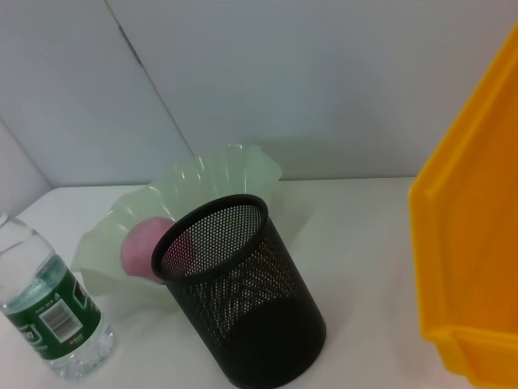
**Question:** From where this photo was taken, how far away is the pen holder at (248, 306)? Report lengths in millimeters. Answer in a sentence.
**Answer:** From where the picture was taken, the pen holder at (248, 306) is about 344 mm away.

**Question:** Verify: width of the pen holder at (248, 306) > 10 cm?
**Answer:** nope

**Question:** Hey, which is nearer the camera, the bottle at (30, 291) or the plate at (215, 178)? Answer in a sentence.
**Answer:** Of the plate at (215, 178) and the bottle at (30, 291), the one nearer the lens is the bottle.

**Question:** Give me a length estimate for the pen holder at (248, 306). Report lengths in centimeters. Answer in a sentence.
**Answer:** Measured end to end, the pen holder at (248, 306) is approximately 12.8 cm.

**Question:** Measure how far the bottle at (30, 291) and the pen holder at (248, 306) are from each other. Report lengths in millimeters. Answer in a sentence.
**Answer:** The pen holder at (248, 306) lies at a distance from the bottle at (30, 291) of about 189 mm.

